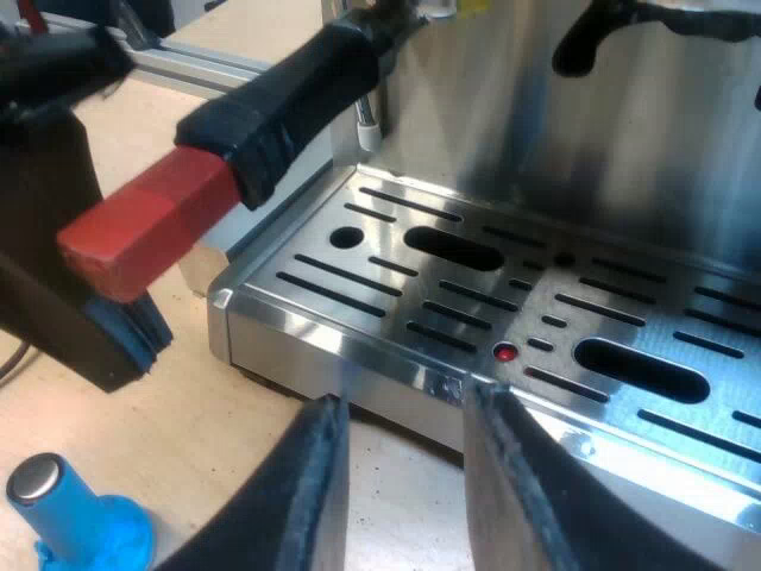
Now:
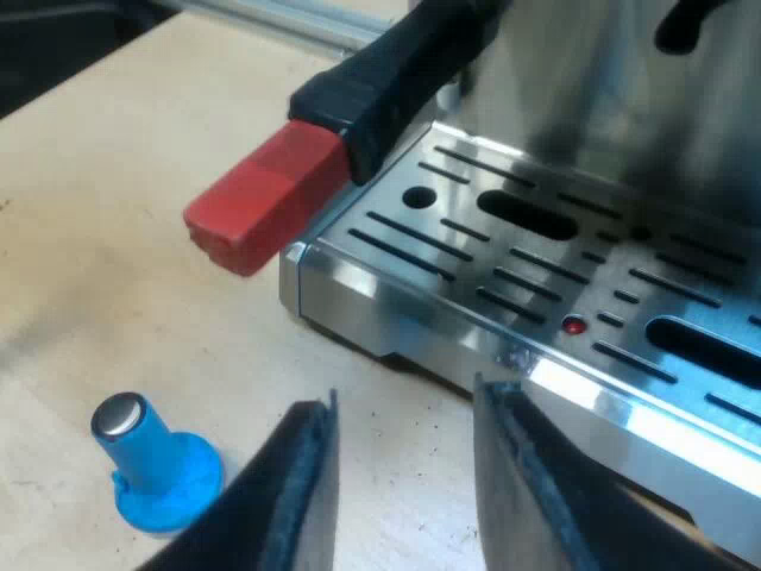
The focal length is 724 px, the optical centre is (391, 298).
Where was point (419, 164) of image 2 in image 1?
[345, 206]
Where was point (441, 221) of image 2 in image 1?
[369, 259]
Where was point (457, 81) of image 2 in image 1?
[376, 122]
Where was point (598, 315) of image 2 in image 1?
[528, 341]
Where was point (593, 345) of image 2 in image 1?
[525, 370]
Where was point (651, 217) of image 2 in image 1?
[573, 243]
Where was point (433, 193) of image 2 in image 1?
[360, 232]
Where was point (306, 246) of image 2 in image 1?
[233, 292]
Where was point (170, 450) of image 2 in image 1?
[96, 514]
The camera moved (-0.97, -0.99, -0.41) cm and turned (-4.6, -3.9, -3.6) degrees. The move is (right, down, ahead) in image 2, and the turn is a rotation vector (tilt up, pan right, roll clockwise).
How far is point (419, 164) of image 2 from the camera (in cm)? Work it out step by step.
Match in image 1: (345, 206)
Lens distortion: small
With the camera's turn undone = (345, 206) rotated by (4.6, 3.9, 3.6) degrees = (402, 145)
Disparity in y = 145 - 164 = -19 px
Pixels from centre = 145 - 298 = -153 px
Depth = (focal length × move down - pixels from centre × move ahead) / disparity = (724 × (-0.99) - (-153) × (-0.41)) / (-19) = (-716.76 - 62.73) / (-19) = -779.49 / (-19) = 41.0 cm
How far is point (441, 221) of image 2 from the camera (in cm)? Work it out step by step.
Match in image 1: (369, 259)
Lens distortion: small
With the camera's turn undone = (369, 259) rotated by (4.6, 3.9, 3.6) degrees = (423, 201)
Disparity in y = 201 - 221 = -20 px
Pixels from centre = 201 - 298 = -97 px
Depth = (focal length × move down - pixels from centre × move ahead) / disparity = (724 × (-0.99) - (-97) × (-0.41)) / (-20) = (-716.76 - 39.77) / (-20) = -756.53 / (-20) = 37.8 cm
